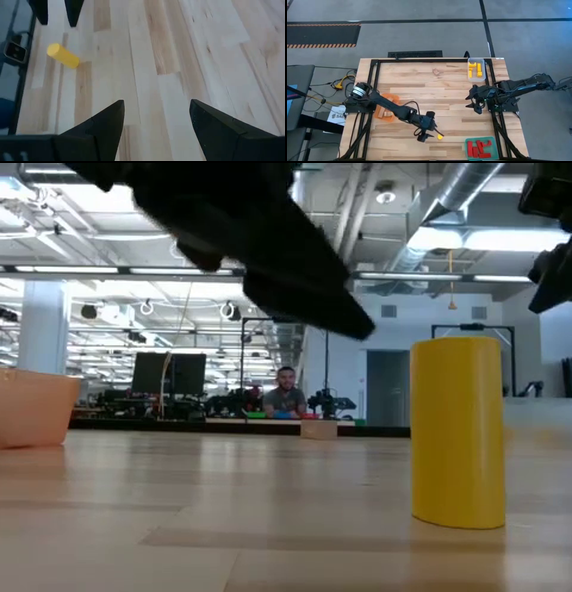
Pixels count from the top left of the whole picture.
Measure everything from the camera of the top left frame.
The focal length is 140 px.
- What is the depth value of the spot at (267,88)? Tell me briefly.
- The depth of the spot at (267,88) is 8.8 inches.
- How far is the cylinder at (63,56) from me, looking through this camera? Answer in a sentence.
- Relative to the camera, the cylinder at (63,56) sits at a depth of 11.4 inches.
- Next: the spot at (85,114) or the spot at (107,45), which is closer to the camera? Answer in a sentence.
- Measured from the camera, the closer of the spot at (85,114) and the spot at (107,45) is the spot at (85,114).
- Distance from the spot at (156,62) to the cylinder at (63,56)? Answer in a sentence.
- The 3D distance between the cylinder at (63,56) and the spot at (156,62) comes to 7.4 inches.
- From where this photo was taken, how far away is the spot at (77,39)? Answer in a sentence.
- Measured from the camera, the spot at (77,39) is 14.1 inches away.
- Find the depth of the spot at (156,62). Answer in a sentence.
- From the viewpoint of this photo, the spot at (156,62) is 11.2 inches away.
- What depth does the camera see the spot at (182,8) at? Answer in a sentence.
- The z-distance from the camera to the spot at (182,8) is 12.4 inches.
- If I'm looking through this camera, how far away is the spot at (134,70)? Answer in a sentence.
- In camera coordinates, the spot at (134,70) has a depth of 11.4 inches.
